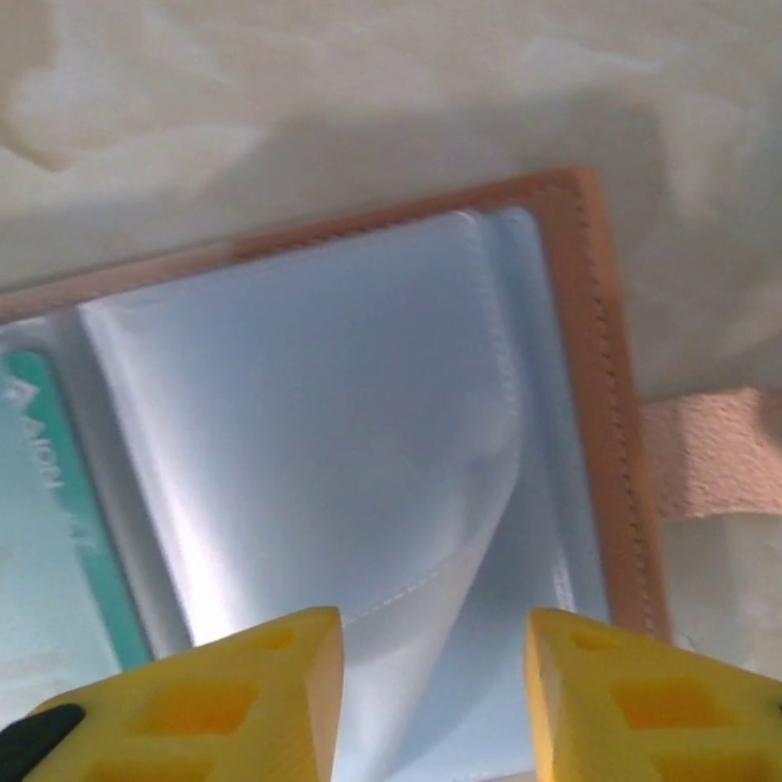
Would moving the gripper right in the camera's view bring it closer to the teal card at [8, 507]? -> no
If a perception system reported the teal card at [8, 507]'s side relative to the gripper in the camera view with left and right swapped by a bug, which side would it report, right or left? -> right
